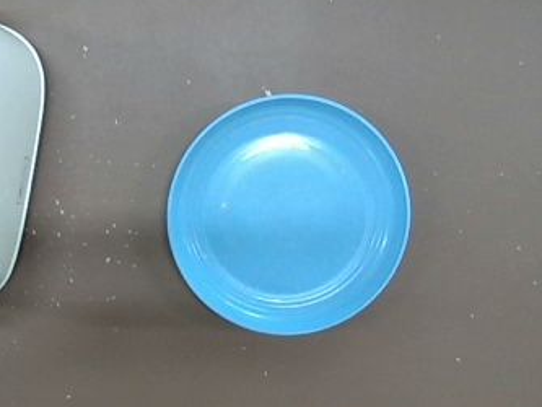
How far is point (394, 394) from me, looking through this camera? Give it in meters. 0.582
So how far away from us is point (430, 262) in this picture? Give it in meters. 0.572
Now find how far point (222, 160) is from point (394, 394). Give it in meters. 0.262
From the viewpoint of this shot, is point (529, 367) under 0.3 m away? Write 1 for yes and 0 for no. 0
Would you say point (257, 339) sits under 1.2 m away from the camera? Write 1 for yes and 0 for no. 1
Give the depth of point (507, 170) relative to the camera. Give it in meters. 0.572
